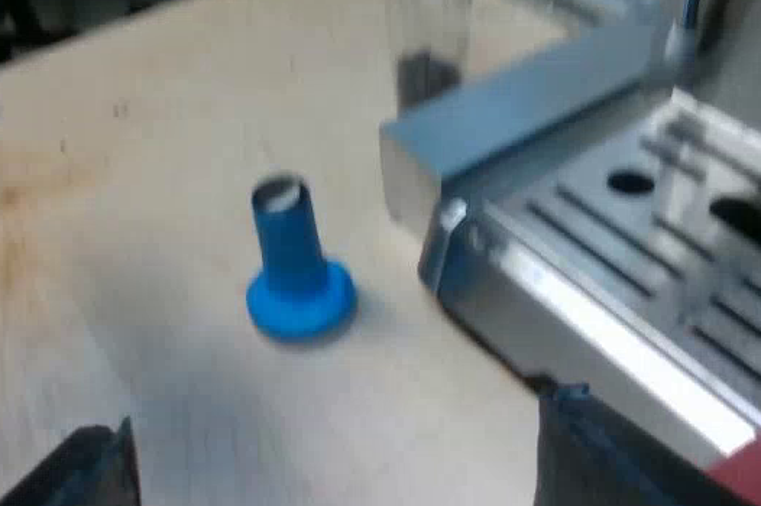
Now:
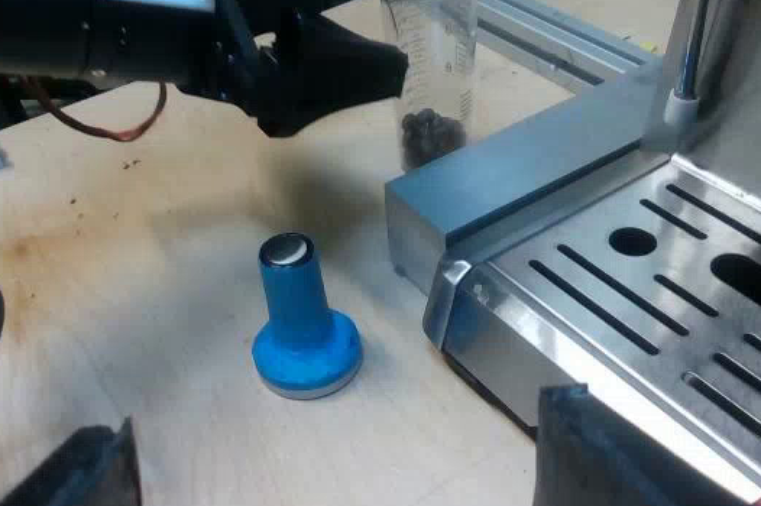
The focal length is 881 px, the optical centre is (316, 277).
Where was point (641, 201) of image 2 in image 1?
[640, 143]
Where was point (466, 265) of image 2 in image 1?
[462, 210]
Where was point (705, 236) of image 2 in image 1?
[704, 178]
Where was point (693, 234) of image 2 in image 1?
[693, 177]
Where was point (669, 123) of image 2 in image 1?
[669, 62]
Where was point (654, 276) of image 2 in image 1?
[652, 220]
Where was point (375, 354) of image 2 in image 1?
[370, 302]
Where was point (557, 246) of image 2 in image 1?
[554, 189]
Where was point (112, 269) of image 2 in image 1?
[103, 216]
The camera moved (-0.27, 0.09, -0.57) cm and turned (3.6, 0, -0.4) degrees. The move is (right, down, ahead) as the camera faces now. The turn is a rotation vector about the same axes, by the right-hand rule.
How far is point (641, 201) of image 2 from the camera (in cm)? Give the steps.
Same point in image 1: (640, 143)
Lens distortion: small
Without the rotation = (640, 143) rotated by (-3.6, 0, 0.4) degrees = (638, 201)
Disparity in x = 638 - 641 = -3 px, too small to triangulate
Depth ≈ 38.9 cm
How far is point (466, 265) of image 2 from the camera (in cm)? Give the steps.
Same point in image 1: (462, 210)
Lens distortion: small
Without the rotation = (462, 210) rotated by (-3.6, 0, 0.4) degrees = (462, 266)
Disparity in x = 462 - 466 = -4 px, too small to triangulate
Depth ≈ 37.3 cm
